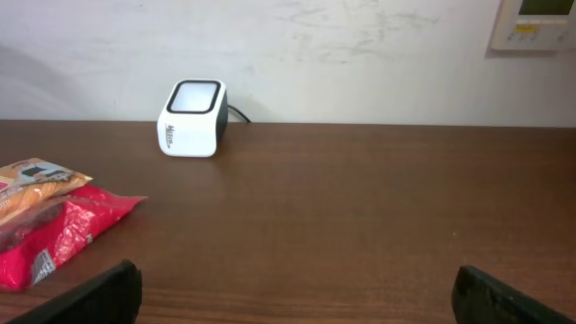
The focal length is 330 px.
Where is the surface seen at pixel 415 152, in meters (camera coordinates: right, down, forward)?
(0.208, -0.016, 0.526)

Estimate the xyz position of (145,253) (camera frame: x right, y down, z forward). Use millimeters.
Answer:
(-146, 93, 335)

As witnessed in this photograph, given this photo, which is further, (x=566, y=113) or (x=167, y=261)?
(x=566, y=113)

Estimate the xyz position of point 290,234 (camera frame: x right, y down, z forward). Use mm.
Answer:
(2, 80, 357)

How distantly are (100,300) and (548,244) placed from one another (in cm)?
42.4

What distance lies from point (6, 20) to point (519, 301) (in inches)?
30.67

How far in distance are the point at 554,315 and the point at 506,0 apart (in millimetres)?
617

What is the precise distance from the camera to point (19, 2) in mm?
552

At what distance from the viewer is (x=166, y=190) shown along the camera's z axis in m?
0.434

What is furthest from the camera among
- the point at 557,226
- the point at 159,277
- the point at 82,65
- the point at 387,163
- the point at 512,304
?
the point at 82,65

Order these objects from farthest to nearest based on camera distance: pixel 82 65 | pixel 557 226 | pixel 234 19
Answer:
pixel 82 65
pixel 234 19
pixel 557 226

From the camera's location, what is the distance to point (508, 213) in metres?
0.387

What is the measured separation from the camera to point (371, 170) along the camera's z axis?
1.560ft

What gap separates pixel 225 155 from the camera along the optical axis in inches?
20.37

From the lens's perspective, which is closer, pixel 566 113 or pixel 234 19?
pixel 234 19

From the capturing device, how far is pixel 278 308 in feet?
0.912

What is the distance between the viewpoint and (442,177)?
459 millimetres

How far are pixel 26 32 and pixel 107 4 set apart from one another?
6.38 inches

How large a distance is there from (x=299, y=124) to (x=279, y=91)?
72mm

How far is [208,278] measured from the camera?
307 mm

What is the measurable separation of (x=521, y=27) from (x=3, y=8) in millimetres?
874

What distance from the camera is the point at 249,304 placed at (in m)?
0.281

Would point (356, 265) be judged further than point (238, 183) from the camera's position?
No
